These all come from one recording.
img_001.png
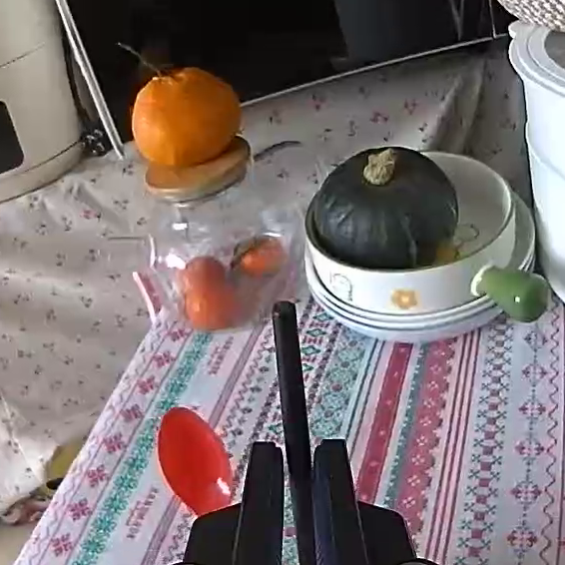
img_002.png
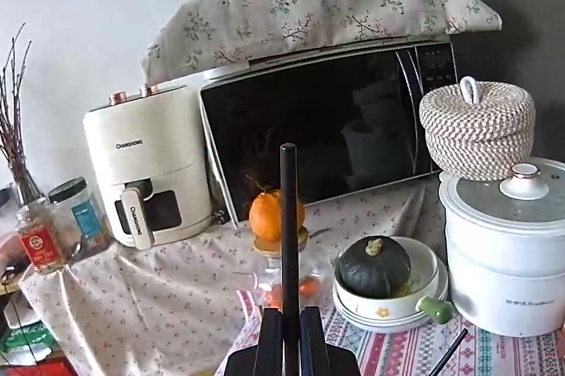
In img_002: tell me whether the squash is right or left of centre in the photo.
Right.
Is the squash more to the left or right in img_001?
Right.
